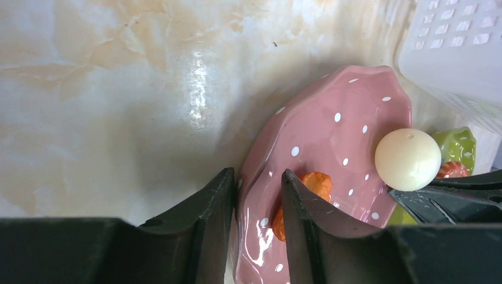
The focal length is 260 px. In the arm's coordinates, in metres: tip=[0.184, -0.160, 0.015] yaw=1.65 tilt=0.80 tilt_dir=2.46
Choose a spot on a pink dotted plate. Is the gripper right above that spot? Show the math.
Pink dotted plate: pixel (321, 134)
Where the gripper would land: (255, 175)
Offset right in the picture: about 0.055 m
Offset up in the picture: about 0.015 m
Picture right, in the arm's axes = (cos(yaw), sin(yaw)) = (cos(1.65), sin(1.65)) = (-0.079, 0.997)
Picture up, in the arm's axes = (-sin(yaw), cos(yaw)) = (-0.997, -0.079)
Move = offset right * picture right + offset up * picture up = 0.055 * (-0.079, 0.997) + 0.015 * (-0.997, -0.079) = (-0.019, 0.054) m
Target = tip + move = (0.184, -0.160) + (-0.019, 0.054) = (0.165, -0.106) m
Length of the move = sqrt((-0.019)^2 + 0.054^2) = 0.057 m
Lined up (within 0.02 m)? 0.057 >= 0.02, so no
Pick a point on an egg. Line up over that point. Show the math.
Egg: pixel (408, 152)
Where the gripper would land: (255, 175)
Offset right in the picture: about 0.129 m
Offset up in the picture: about -0.005 m (measured parallel to the ground, though from here the point appears above the landing spot)
Picture right, in the arm's axes = (cos(yaw), sin(yaw)) = (cos(1.65), sin(1.65)) = (-0.079, 0.997)
Picture up, in the arm's axes = (-sin(yaw), cos(yaw)) = (-0.997, -0.079)
Move = offset right * picture right + offset up * picture up = 0.129 * (-0.079, 0.997) + (-0.005) * (-0.997, -0.079) = (-0.005, 0.129) m
Target = tip + move = (0.184, -0.160) + (-0.005, 0.129) = (0.179, -0.031) m
Length of the move = sqrt((-0.005)^2 + 0.129^2) = 0.129 m
Lined up before the move (within 0.02 m)? 0.129 >= 0.02, so no
